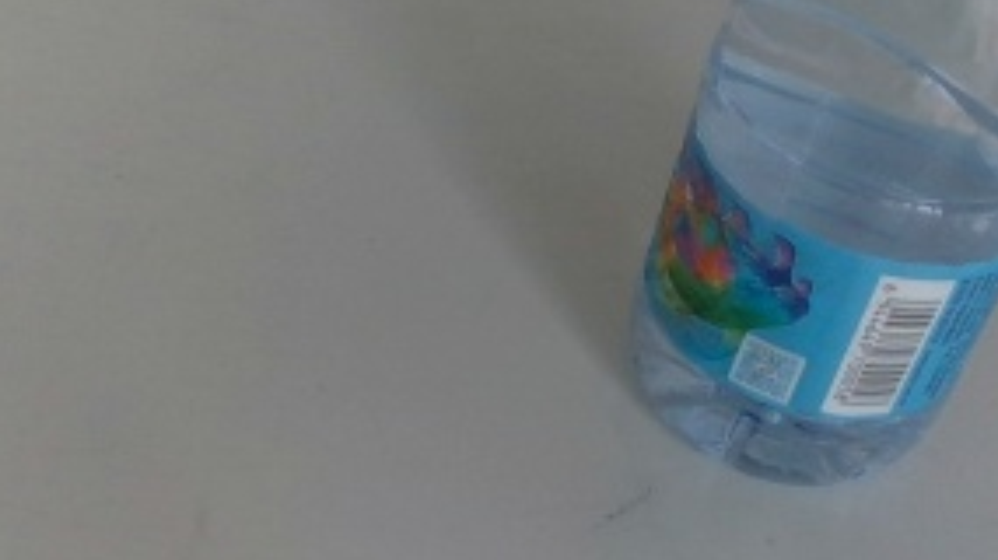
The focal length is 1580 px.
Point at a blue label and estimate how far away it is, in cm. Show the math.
Pixel: (828, 327)
Edges: (656, 241), (965, 356)
Size in the image = sqrt((965 - 656)^2 + (356 - 241)^2) = 330 px
Actual size ≈ 5.9 cm
Depth = focal length * actual size / size in the image = 1580 * 5.9 / 330 = 28.2 cm
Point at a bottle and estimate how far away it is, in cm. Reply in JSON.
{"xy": [912, 50], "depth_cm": 25.2}
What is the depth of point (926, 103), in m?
0.254
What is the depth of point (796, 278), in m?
0.271
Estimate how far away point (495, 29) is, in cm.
40.6
